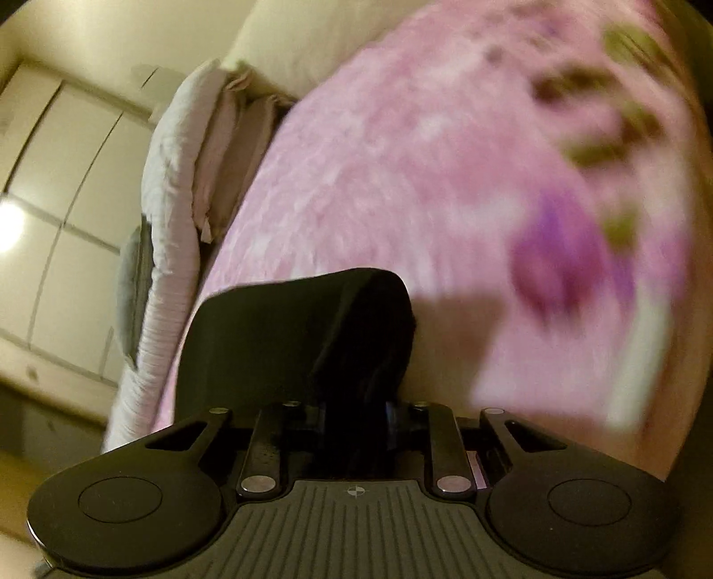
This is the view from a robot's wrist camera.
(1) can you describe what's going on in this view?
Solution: the camera is tilted and looks past a black gripper at a dark, soft-looking item on a pink floral cloth. pillows or cushions are lined up along the far side, with pale panels behind them. the right side of the view is pretty blurry.
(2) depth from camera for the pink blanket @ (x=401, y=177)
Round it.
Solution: Approximately 25 centimetres
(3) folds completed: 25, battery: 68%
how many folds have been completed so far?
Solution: 25 folds
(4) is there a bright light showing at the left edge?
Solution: yes, there's a bright white glow at the left edge.
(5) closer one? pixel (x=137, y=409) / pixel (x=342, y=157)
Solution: Pixel (x=342, y=157)
